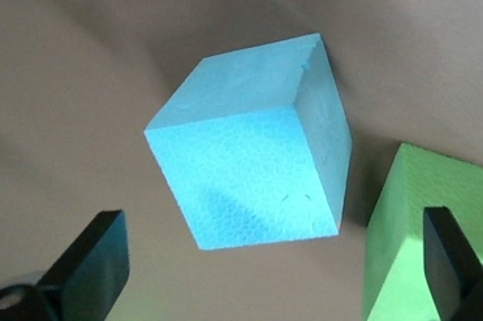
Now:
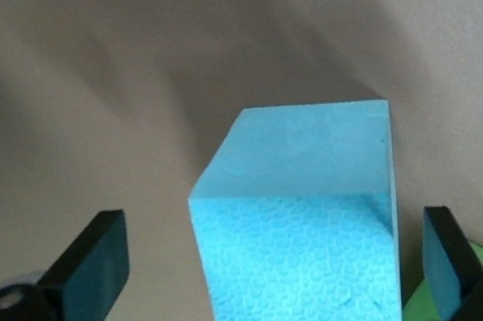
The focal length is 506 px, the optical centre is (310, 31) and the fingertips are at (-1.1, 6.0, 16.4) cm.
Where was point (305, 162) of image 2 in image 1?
[238, 90]
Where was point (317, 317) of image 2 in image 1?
[265, 213]
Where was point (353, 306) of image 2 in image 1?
[290, 200]
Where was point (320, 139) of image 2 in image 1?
[255, 72]
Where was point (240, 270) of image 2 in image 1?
[197, 183]
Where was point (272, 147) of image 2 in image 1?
[216, 83]
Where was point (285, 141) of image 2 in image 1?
[228, 77]
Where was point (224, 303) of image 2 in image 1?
[192, 211]
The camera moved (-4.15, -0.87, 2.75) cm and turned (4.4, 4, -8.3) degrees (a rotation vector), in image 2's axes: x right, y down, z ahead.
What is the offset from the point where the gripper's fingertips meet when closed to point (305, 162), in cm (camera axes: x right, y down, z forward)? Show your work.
Same point in image 1: (238, 90)
Lens distortion: small
Corrected for the turn = (238, 90) rotated by (-4.4, -4, 8.3) degrees = (190, 117)
Shift in x = 190 - 305 = -115 px
Pixels from centre = 190 - 310 = -120 px
Depth = (focal length * move right - pixels from centre * move ahead) / shift = (506 * (-4.15) - (-120) * 2.75) / (-115) = (-2099.9 - (-330)) / (-115) = -1769.9 / (-115) = 15.4 cm
Right of the camera = (x - centre x) * depth / focal length = (305 - 310) * 15.4 / 506 = -0.2 cm
Down from the camera = (y - centre y) * depth / focal length = (162 - 31) * 15.4 / 506 = 4.0 cm
Offset = (right, down, depth) - fingertips = (-0.2, 4.0, 15.4) - (-1.1, 6.0, 16.4) = (0.9, -2.0, -1.0) cm
Between the fingers? no
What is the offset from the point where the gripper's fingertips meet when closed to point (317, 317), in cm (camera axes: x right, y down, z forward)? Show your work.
Same point in image 1: (265, 213)
Lens distortion: small
Corrected for the turn = (265, 213) rotated by (-4.4, -4, 8.3) degrees = (197, 249)
Shift in x = 197 - 317 = -120 px
Pixels from centre = 197 - 310 = -113 px
Depth = (focal length * move right - pixels from centre * move ahead) / shift = (506 * (-4.15) - (-113) * 2.75) / (-120) = (-2099.9 - (-310.75)) / (-120) = -1789.15 / (-120) = 14.9 cm
Right of the camera = (x - centre x) * depth / focal length = (317 - 310) * 14.9 / 506 = 0.2 cm
Down from the camera = (y - centre y) * depth / focal length = (317 - 31) * 14.9 / 506 = 8.4 cm
Offset = (right, down, depth) - fingertips = (0.2, 8.4, 14.9) - (-1.1, 6.0, 16.4) = (1.3, 2.4, -1.5) cm
Between the fingers? no
